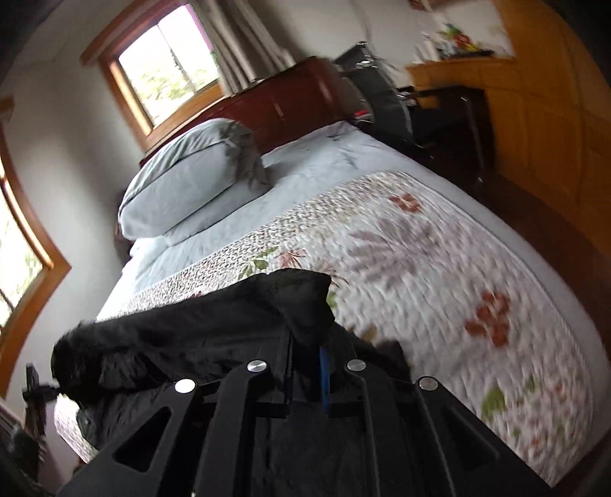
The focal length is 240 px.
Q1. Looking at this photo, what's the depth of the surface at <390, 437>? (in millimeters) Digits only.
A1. 45

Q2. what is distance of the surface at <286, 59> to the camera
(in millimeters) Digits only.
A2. 1441

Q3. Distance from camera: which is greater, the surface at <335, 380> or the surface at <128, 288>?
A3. surface at <128, 288>

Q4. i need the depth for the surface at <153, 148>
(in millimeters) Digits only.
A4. 1827

